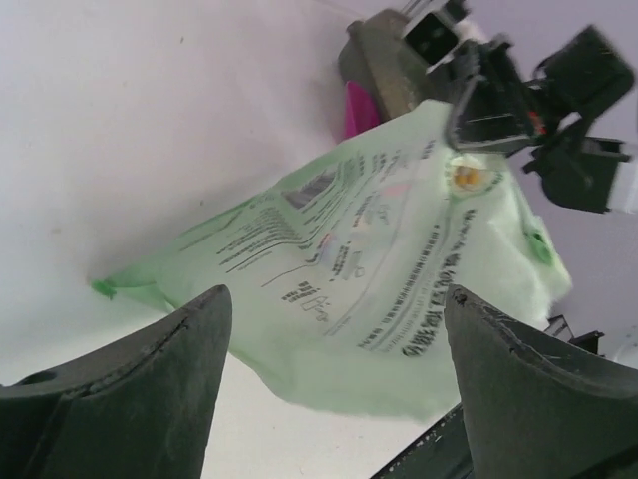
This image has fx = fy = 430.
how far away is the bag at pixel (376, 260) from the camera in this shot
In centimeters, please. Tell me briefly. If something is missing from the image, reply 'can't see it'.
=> Somewhere near 27.7 cm.
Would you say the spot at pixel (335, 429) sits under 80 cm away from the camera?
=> yes
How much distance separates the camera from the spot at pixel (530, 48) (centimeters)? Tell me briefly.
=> It's about 78.9 cm away.
